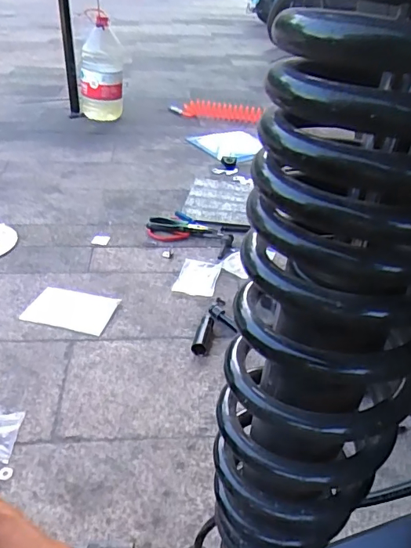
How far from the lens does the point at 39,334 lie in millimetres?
774

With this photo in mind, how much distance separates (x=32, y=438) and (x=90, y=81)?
1350 millimetres

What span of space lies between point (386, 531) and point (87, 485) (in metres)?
0.400

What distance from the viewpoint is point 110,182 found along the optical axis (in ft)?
4.060

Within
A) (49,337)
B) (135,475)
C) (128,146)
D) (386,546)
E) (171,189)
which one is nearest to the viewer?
(386,546)

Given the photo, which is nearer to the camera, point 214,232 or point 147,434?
point 147,434

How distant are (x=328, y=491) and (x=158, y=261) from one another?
0.832m

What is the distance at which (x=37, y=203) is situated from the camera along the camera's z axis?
3.670ft

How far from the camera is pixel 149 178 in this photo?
1268 millimetres

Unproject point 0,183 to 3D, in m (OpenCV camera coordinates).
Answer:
(-0.527, -0.233, 1.202)

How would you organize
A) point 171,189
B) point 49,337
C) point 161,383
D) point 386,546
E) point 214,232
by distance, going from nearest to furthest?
point 386,546 < point 161,383 < point 49,337 < point 214,232 < point 171,189

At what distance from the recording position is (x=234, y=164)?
55.14 inches

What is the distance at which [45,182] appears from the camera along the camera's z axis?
121.2 cm

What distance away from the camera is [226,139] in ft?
4.962

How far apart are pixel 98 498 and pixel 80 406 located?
14.0cm

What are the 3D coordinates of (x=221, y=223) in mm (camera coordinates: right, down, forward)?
(37, -117, 1093)

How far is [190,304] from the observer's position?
85.5cm

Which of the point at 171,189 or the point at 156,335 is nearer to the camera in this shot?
the point at 156,335

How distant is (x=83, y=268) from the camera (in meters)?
0.930

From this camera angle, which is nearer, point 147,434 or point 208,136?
point 147,434

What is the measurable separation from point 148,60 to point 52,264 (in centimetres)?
208.5

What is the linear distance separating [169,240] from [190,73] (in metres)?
1.771

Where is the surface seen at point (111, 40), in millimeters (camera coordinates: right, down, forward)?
(-322, -804, 1620)
